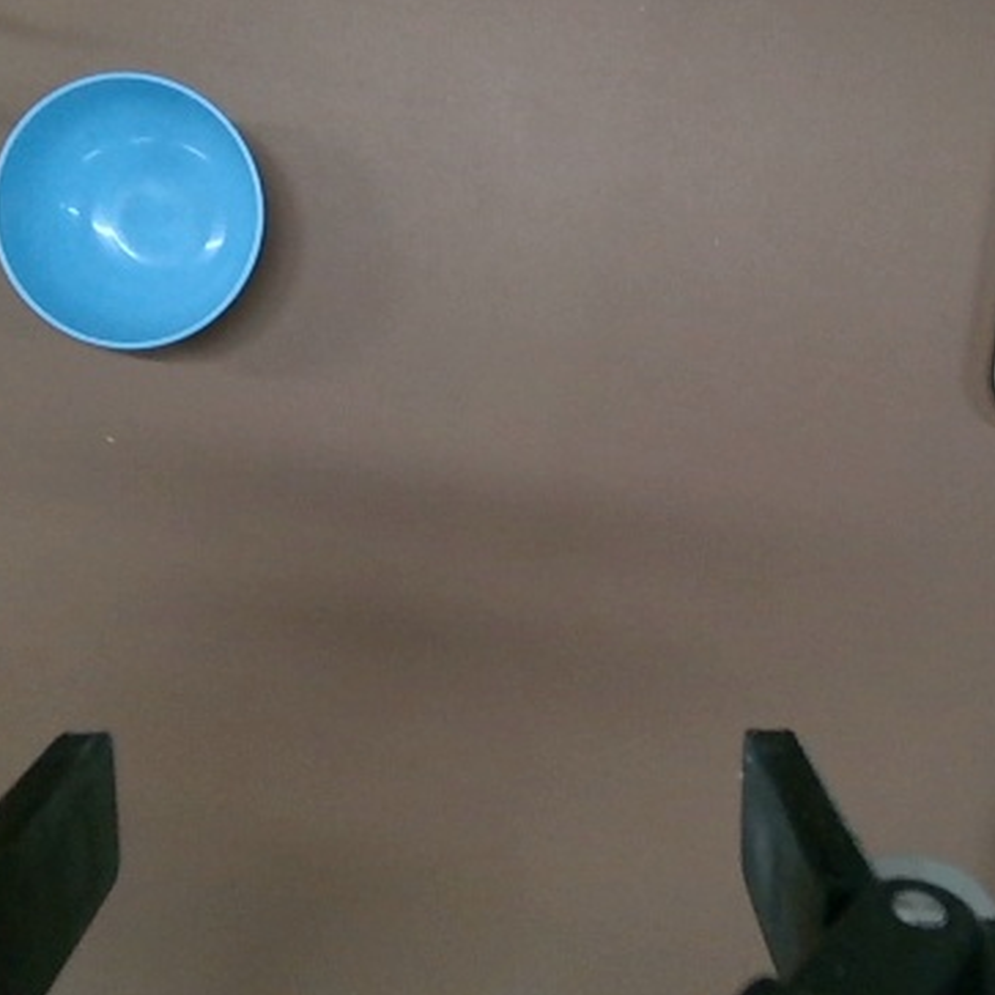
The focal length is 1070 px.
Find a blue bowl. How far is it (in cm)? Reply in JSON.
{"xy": [127, 201], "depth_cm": 55.1}
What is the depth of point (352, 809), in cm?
58.5
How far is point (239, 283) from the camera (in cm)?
52.3
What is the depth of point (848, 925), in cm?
10.3
